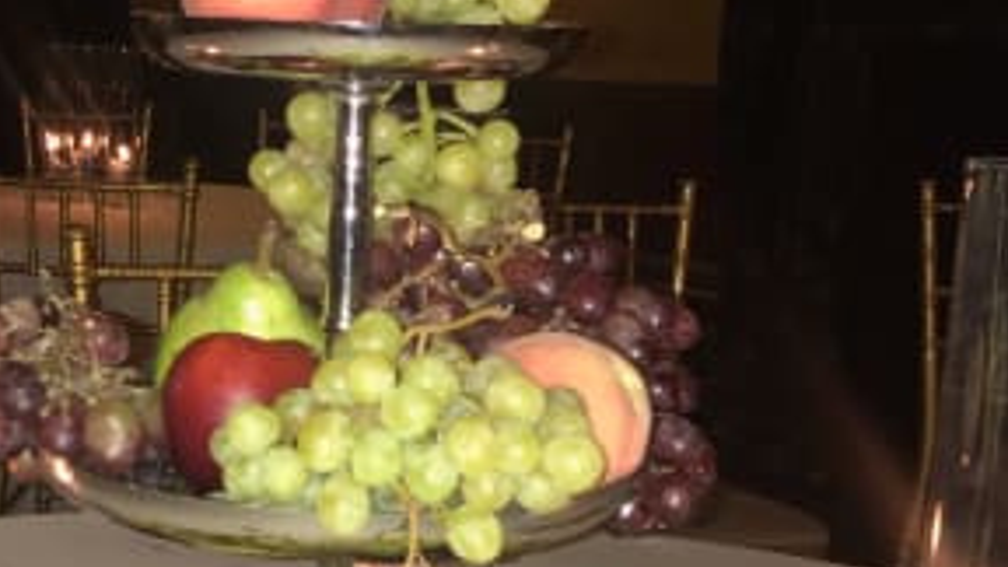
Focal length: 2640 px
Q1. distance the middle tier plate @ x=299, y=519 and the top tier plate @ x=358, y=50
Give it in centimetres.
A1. 17 centimetres

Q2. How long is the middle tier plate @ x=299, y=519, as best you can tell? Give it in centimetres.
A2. 20 centimetres

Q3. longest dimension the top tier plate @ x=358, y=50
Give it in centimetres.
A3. 16 centimetres

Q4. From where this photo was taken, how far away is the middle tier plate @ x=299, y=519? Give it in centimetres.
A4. 92 centimetres

